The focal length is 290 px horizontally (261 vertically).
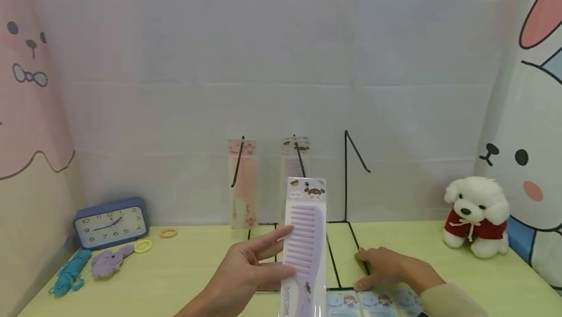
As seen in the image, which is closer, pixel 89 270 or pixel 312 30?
pixel 312 30

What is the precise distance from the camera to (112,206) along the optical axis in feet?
2.293

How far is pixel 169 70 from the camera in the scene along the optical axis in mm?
598

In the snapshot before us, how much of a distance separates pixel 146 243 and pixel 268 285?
1.381ft

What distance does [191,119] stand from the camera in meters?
0.652

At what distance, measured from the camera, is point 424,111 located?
0.634 meters

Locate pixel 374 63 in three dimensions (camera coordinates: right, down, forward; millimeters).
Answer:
(191, -214, 582)

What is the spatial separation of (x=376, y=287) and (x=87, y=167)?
0.700m

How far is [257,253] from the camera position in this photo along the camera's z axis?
42.2 cm

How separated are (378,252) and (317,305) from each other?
22.3 cm

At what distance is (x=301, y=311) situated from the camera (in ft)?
1.295

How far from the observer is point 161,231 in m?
0.748

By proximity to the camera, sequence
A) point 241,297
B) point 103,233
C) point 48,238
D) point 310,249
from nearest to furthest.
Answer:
point 241,297
point 310,249
point 48,238
point 103,233

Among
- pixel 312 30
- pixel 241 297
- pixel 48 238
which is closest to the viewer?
pixel 241 297

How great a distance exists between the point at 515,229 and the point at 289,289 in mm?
562

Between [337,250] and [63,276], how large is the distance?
56.5 cm

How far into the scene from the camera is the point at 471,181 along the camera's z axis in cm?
62.5

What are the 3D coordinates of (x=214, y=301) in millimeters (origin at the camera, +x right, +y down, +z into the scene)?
(-77, 182, 358)

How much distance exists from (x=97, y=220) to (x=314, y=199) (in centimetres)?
54.2

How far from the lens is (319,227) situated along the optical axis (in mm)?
432

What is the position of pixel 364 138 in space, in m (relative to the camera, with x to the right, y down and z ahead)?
(0.186, -0.049, 0.648)

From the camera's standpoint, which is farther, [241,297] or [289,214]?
[289,214]

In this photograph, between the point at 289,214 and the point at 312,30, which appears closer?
the point at 289,214
